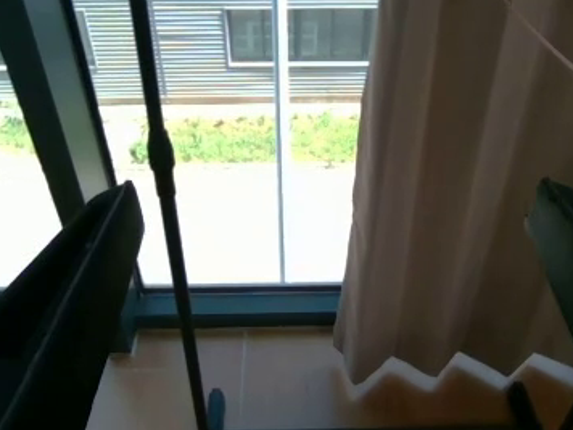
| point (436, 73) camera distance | 0.90 meters. |
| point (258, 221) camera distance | 1.41 meters. |
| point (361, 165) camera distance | 0.99 meters. |
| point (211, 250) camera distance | 1.48 meters. |
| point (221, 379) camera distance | 1.41 meters. |
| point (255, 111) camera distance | 1.22 meters. |
